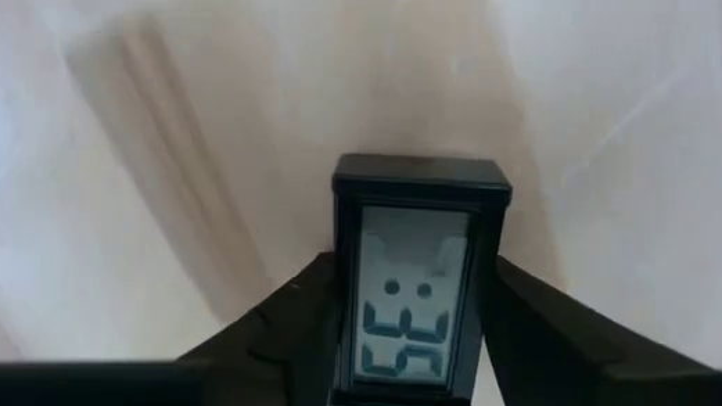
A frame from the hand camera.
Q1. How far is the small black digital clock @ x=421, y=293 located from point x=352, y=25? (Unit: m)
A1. 0.059

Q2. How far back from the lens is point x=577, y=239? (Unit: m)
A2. 0.109

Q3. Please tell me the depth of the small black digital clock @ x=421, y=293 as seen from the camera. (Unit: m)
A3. 0.099

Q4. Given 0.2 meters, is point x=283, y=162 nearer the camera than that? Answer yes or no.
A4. yes

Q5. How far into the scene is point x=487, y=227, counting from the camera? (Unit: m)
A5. 0.091

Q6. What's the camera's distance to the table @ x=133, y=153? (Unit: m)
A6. 0.104

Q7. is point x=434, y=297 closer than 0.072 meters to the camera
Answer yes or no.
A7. no

